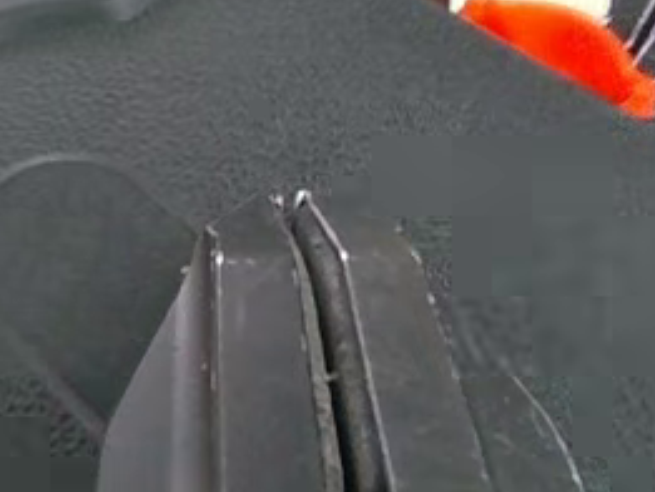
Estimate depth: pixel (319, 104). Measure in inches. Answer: around 5.0 inches
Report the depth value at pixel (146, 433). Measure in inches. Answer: around 2.5 inches
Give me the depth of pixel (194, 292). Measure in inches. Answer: around 2.9 inches
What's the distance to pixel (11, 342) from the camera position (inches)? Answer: around 4.3 inches
